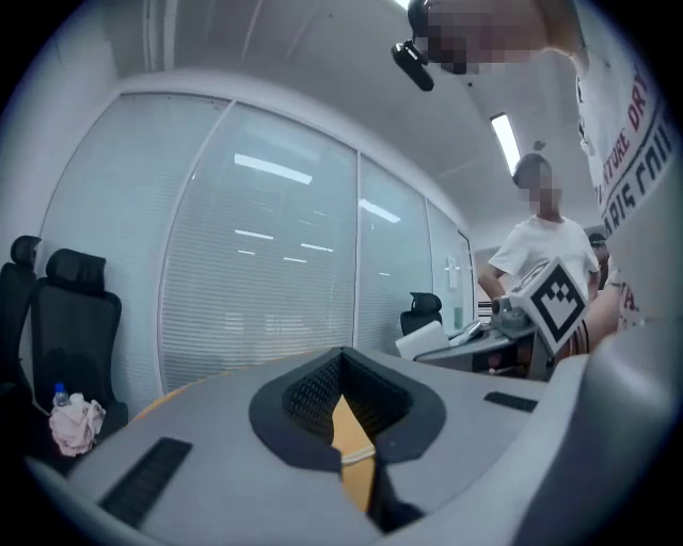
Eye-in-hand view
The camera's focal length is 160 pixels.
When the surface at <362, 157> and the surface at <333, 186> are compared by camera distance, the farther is the surface at <362, 157>.
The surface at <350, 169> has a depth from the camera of 1.162 m.
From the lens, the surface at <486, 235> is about 2.898 m away.
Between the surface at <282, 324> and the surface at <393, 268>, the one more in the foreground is the surface at <282, 324>.
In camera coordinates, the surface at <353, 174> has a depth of 1.172 m.
